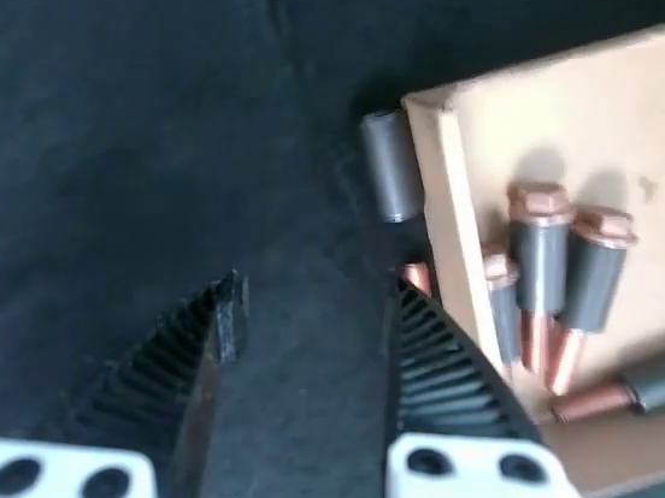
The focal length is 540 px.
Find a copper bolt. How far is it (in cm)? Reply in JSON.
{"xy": [607, 398], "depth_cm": 22.3}
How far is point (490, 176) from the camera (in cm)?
19.9
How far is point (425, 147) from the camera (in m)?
0.172
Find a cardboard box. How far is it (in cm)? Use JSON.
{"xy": [575, 117], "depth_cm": 19.6}
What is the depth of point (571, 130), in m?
0.197
